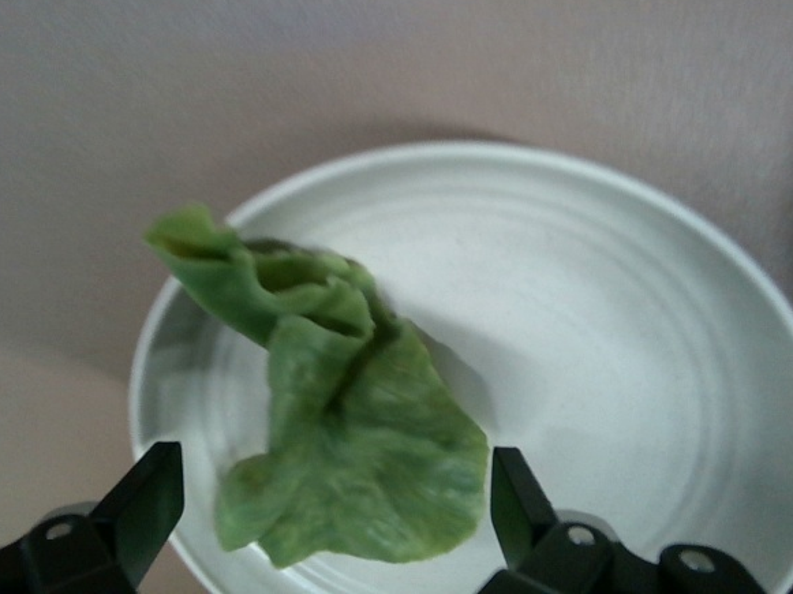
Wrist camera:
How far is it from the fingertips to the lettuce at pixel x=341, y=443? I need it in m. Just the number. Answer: 0.02
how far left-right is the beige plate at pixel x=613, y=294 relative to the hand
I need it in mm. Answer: right by 75
